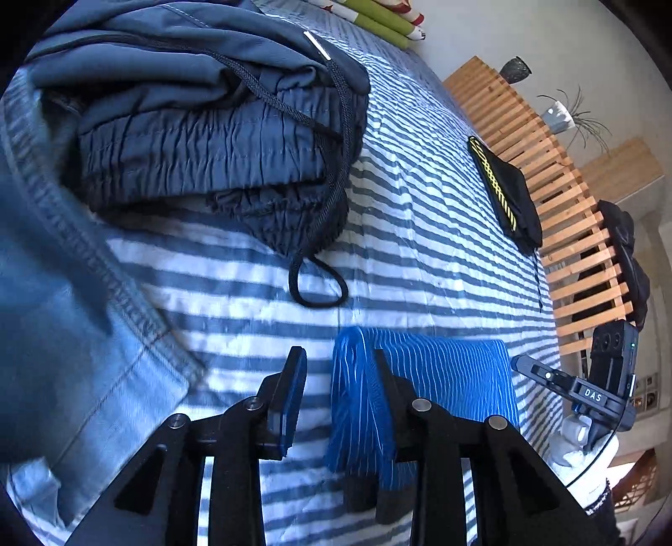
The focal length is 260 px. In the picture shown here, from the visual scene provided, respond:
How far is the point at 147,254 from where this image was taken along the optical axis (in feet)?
0.340

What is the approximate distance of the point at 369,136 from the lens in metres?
0.238

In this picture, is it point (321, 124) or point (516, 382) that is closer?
point (321, 124)

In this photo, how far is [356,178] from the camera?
7.94 inches

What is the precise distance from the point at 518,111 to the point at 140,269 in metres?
1.106

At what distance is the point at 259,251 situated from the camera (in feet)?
0.454

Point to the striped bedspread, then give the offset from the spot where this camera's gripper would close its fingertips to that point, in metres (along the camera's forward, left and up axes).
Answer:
(420, 234), offset (0.094, -0.076, 0.086)

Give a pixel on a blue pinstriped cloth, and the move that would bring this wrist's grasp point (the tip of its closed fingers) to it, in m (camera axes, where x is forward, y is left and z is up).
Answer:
(444, 378), offset (0.031, -0.075, -0.025)

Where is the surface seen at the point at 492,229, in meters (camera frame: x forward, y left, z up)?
(0.349, -0.244, 0.096)

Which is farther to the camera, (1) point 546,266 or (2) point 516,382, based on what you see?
(1) point 546,266

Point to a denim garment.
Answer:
(63, 336)

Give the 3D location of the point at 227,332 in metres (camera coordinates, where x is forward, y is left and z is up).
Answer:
(0.116, 0.052, -0.020)

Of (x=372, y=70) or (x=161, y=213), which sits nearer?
(x=161, y=213)

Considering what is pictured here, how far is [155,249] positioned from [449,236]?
0.262 m

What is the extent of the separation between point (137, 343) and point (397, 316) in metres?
0.157

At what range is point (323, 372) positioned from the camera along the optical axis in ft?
0.446

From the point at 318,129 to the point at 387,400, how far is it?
10.5cm

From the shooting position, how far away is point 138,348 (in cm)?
8.9

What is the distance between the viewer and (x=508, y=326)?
0.922ft

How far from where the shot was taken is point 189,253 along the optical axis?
11.6 centimetres
